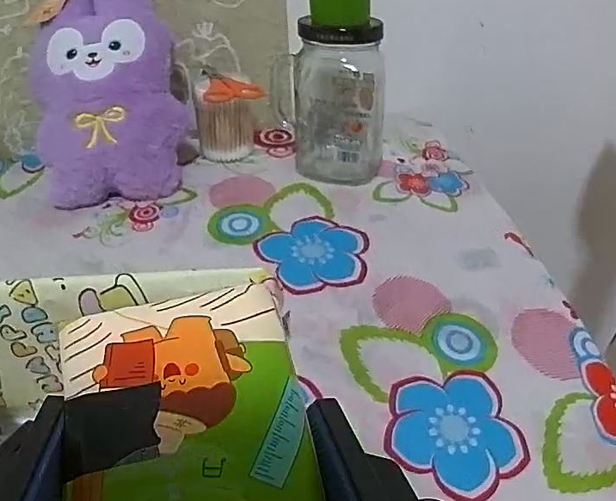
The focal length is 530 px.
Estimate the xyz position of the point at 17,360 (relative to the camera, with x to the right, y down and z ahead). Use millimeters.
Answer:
(-131, 50, 213)

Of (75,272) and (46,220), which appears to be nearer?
(75,272)

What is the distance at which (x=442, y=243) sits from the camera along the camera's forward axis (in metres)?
0.403

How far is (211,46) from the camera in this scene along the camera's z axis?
0.520 meters

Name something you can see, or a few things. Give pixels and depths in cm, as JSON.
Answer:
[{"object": "flowered counter", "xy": [495, 306], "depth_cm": 34.6}, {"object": "purple plush", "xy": [104, 100], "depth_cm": 41.1}, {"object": "soft tissue pack", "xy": [194, 461], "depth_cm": 9.2}]

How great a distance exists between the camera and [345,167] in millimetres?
458

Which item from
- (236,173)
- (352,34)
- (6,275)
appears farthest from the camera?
(236,173)

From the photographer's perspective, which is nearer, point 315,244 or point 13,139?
point 315,244

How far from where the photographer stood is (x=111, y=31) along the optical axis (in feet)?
1.387

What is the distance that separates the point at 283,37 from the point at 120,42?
0.181m

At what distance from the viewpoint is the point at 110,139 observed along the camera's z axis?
416 mm

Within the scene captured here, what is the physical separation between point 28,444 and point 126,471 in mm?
20

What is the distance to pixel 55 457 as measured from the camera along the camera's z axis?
0.087 meters

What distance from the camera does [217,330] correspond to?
0.371 feet

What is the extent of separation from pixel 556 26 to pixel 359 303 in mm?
475

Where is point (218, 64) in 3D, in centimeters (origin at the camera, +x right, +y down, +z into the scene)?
(-8.8, -19.8, 53.3)

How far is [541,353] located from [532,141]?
1.396 ft

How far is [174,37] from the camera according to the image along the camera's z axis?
0.508m
